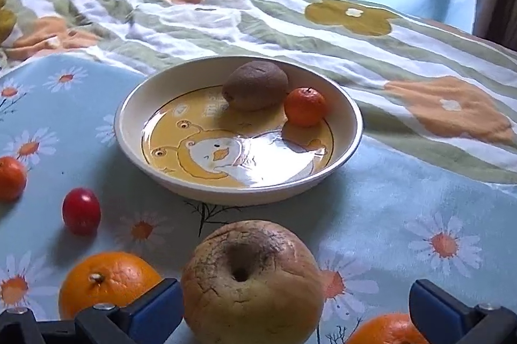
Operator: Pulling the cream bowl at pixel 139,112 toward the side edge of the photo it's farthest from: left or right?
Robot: Right.
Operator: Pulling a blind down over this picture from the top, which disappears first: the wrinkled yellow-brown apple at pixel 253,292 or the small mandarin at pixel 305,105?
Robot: The small mandarin.
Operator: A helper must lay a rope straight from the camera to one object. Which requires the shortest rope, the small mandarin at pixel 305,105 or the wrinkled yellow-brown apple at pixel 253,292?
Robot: The wrinkled yellow-brown apple.
